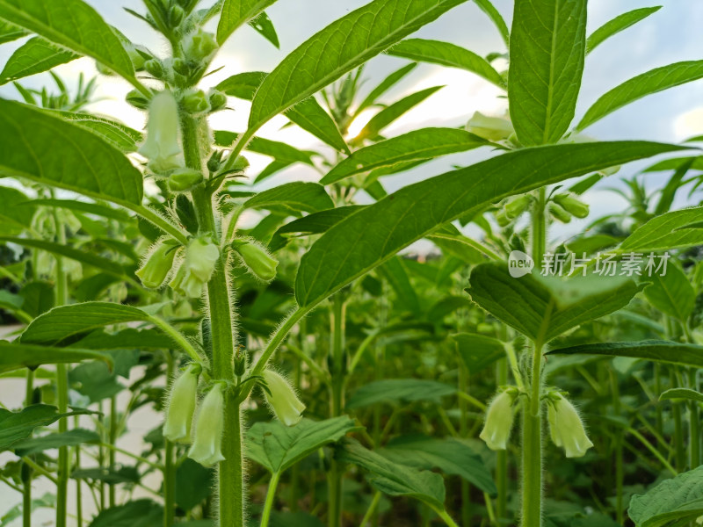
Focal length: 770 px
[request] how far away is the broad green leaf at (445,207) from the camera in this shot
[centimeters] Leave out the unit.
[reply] 23.5
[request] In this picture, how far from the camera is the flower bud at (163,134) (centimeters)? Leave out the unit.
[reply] 25.4
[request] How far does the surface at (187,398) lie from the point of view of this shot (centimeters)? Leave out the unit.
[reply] 27.0
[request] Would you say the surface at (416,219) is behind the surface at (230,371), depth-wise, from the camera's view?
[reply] nope
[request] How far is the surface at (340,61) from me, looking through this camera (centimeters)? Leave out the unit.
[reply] 26.2
